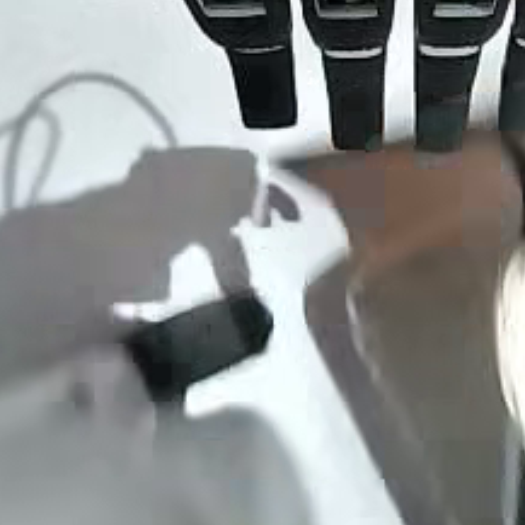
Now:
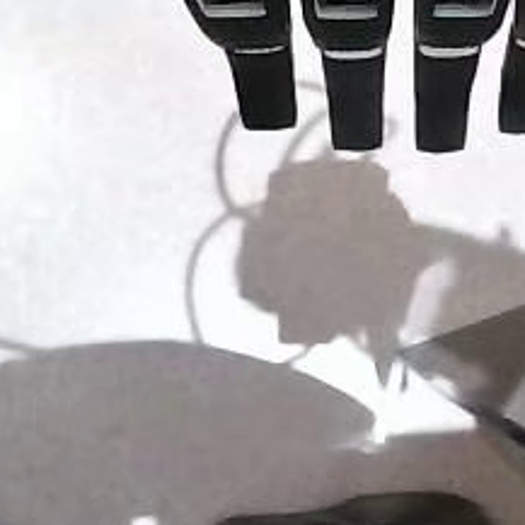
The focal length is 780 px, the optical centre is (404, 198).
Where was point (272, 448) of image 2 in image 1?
[162, 239]
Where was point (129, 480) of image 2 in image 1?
[42, 281]
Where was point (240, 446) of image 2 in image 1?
[135, 241]
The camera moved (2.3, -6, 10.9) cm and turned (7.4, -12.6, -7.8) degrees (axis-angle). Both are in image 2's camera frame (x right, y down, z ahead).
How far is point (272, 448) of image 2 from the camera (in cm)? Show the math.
Same point in image 1: (162, 239)
Lens distortion: small
With the camera's turn undone = (162, 239) rotated by (-7.4, 12.6, 7.8) degrees = (329, 316)
Disparity in y = 316 - 448 = -132 px
Pixels from centre = 316 - 198 = 118 px
Depth = (focal length * move down - pixels from centre * move ahead) / disparity = (780 * (-6) - 118 * 10.9) / (-132) = (-4680 - 1286.2) / (-132) = -5966.2 / (-132) = 45.2 cm
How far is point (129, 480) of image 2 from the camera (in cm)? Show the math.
Same point in image 1: (42, 281)
Lens distortion: small
With the camera's turn undone = (42, 281) rotated by (-7.4, 12.6, 7.8) degrees = (215, 339)
Disparity in y = 339 - 480 = -141 px
Pixels from centre = 339 - 198 = 141 px
Depth = (focal length * move down - pixels from centre * move ahead) / disparity = (780 * (-6) - 141 * 10.9) / (-141) = (-4680 - 1536.9) / (-141) = -6216.9 / (-141) = 44.1 cm
